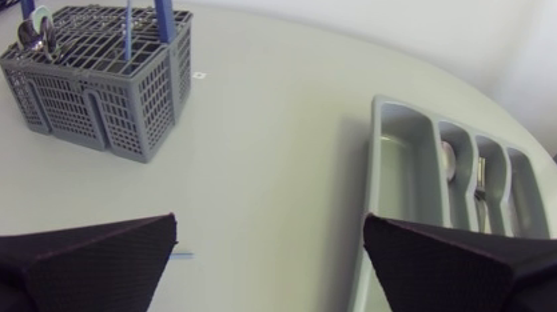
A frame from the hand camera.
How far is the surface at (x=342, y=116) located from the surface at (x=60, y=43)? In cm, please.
38.1 cm.

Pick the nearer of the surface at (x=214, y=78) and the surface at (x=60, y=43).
The surface at (x=60, y=43).

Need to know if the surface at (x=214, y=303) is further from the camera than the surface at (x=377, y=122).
No.

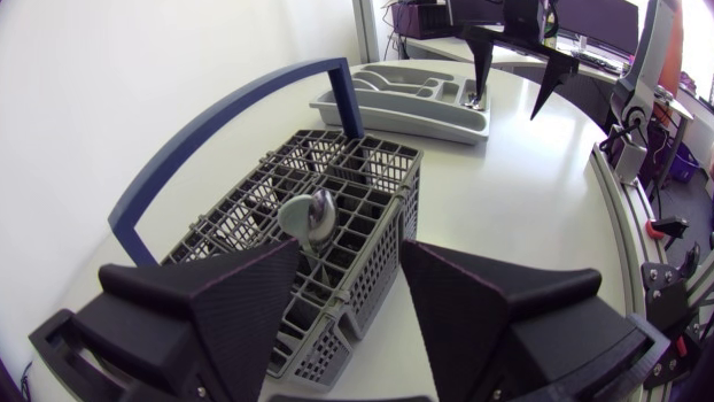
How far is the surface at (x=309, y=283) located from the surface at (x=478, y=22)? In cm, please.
138.3 cm.

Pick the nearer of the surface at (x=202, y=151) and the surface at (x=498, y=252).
The surface at (x=498, y=252).

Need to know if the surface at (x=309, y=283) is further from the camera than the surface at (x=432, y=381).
No.

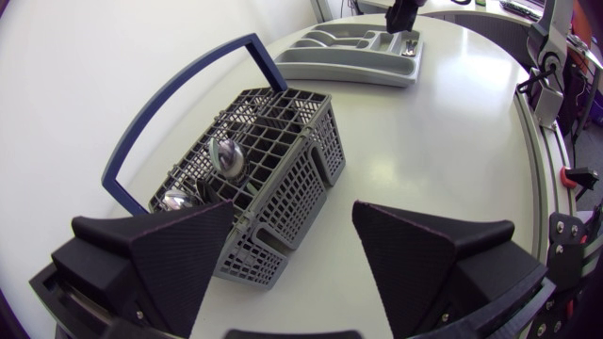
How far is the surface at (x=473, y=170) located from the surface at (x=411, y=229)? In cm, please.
26.2 cm.

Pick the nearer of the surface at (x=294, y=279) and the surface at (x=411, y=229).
The surface at (x=411, y=229).

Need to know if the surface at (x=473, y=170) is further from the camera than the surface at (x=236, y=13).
No.

